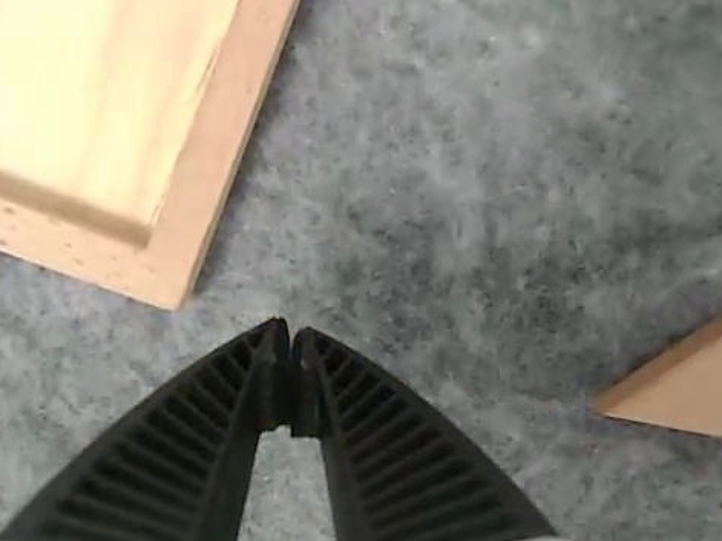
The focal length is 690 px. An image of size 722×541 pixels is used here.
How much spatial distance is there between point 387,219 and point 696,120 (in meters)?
0.065

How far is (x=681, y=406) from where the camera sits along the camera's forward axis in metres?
0.144

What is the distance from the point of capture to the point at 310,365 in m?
0.116

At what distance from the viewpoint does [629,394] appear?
5.71 inches

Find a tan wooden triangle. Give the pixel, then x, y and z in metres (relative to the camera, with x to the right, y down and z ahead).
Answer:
(712, 386), at (0.069, 0.023, 0.144)

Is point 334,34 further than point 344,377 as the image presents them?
Yes

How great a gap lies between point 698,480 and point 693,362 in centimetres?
2.9

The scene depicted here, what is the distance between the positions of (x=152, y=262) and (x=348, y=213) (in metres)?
0.040

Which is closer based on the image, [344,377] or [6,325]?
[344,377]

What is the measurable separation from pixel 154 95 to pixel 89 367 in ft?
0.184

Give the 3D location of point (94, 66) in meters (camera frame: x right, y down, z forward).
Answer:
(-0.052, -0.039, 0.130)

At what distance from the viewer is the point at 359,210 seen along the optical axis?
14.1cm

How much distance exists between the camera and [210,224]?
0.130m

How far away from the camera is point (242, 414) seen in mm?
105

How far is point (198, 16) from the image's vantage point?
5.14 inches

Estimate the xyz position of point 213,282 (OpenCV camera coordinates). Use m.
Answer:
(-0.030, 0.003, 0.140)

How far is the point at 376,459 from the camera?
0.094 meters
